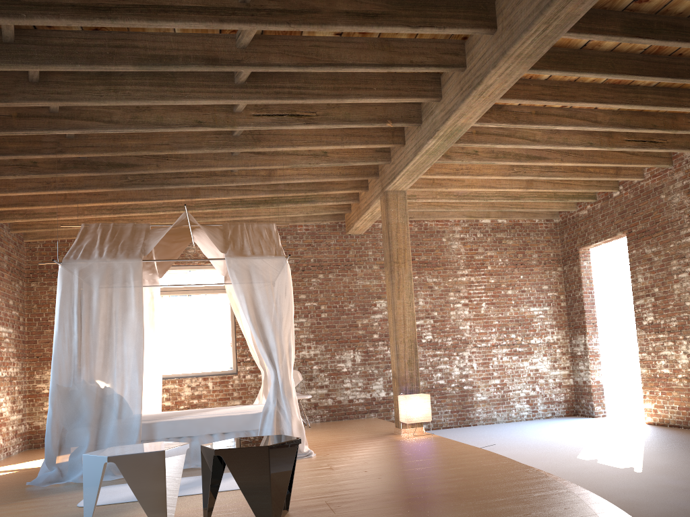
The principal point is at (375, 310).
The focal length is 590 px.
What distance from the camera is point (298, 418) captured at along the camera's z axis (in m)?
6.19

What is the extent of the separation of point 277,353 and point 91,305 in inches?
73.5

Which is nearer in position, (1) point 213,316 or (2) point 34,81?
(2) point 34,81

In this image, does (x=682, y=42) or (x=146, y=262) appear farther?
(x=146, y=262)

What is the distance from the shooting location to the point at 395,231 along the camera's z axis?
7644mm

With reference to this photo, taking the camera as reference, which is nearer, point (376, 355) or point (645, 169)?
point (645, 169)

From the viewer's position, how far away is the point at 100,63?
171 inches

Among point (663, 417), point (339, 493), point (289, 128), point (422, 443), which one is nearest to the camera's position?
point (339, 493)

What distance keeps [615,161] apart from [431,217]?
3.35 meters

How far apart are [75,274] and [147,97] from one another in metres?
1.93

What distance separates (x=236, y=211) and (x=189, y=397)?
9.83 feet

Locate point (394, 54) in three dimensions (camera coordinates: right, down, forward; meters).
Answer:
(0.16, -2.12, 4.92)

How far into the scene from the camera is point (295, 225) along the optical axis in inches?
394

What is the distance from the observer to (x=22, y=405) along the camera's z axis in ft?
28.1

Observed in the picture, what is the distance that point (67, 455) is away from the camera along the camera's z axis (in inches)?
219

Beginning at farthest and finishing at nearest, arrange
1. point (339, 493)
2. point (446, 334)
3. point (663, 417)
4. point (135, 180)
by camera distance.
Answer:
1. point (446, 334)
2. point (663, 417)
3. point (135, 180)
4. point (339, 493)

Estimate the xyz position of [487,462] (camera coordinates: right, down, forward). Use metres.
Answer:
(0.98, 1.31, 5.10)

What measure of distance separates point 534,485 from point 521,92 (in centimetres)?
382

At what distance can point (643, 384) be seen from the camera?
916 cm

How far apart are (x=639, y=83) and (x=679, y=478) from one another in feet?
13.0

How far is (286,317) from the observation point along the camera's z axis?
6.31 metres

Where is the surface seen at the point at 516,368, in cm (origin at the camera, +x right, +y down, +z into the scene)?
(257, 106, 1074)

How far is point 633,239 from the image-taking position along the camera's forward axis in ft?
30.4
